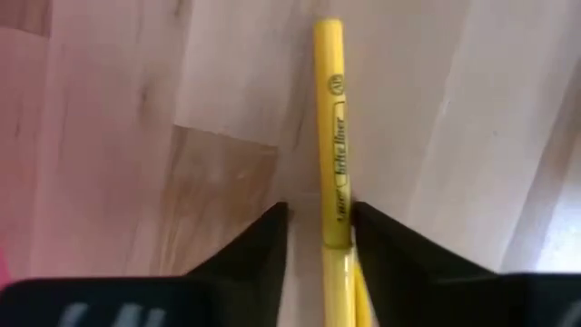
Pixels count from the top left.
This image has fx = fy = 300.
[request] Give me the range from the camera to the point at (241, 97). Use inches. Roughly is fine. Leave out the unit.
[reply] 4
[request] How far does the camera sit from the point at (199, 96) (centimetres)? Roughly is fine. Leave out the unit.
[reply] 9
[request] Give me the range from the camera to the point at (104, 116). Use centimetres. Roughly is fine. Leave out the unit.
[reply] 9
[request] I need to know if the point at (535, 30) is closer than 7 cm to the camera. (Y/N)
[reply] N
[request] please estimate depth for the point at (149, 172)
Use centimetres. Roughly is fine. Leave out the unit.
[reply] 9
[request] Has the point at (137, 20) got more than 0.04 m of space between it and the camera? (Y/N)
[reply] Y
